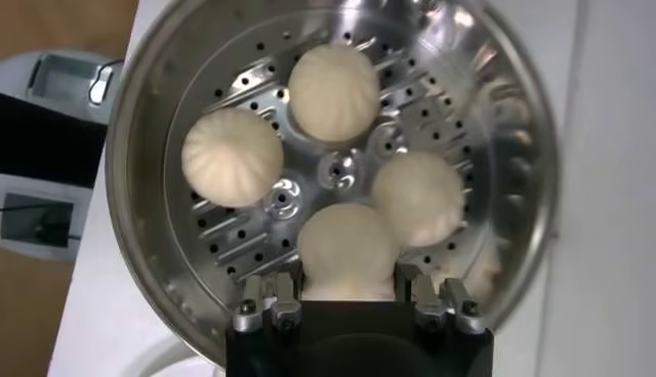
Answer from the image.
Q1. Calculate the distance from the baozi at (417, 198) to the spot at (502, 248). Tell me briefly.
A1. Around 2.7 inches.

Q2. distance from camera to the baozi at (417, 198)? Tell me briefly.
A2. It's about 9.8 inches away.

Q3. which is nearer, the spot at (16, 205) or the spot at (629, 95)
Tell me briefly.
A3. The spot at (629, 95) is in front.

Q4. What distance separates the spot at (286, 109) from the camera? Tell me briefly.
A4. Estimated at 11.3 inches.

Q5. How far into the scene is the spot at (632, 289), counting from the camera? Tell me briefly.
A5. Roughly 17.8 inches.

Q6. Camera-to-spot at (100, 224) range? Tell me briefly.
A6. It's about 16.1 inches away.

Q7. I'm checking: the spot at (502, 248) further than 20 inches from the camera? (Y/N)
A7. N.

Q8. How far away from the viewer does the spot at (326, 142) sit? Tell me briefly.
A8. 11.3 inches, roughly.

